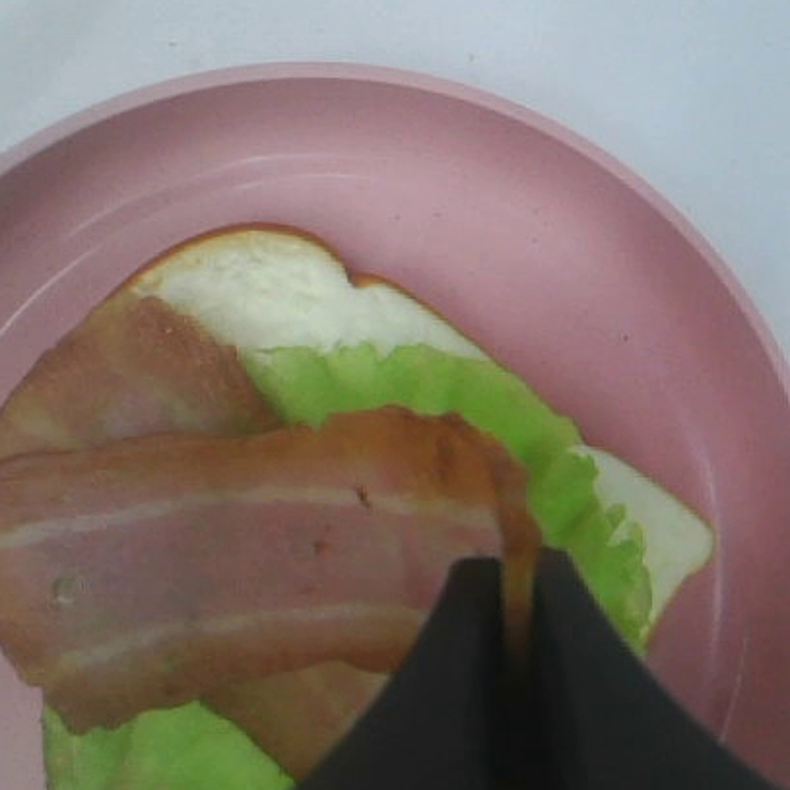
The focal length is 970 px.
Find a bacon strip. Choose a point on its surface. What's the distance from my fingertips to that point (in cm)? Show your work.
Where the fingertips would meet: pixel (496, 623), depth: about 12.0 cm
Bacon strip: pixel (142, 573), depth: about 16.8 cm
Forward = object depth - fingertip depth = 16.8 - 12.0 = 4.8 cm
Right of the fingertips: about -6.1 cm
Down from the fingertips: about 0.4 cm
Total distance = sqrt(forward^2 + right^2 + down^2) = sqrt(4.8^2 + (-6.1)^2 + 0.4^2) = 7.8 cm
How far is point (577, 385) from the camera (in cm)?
23.1
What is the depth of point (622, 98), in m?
0.247
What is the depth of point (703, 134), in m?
0.253
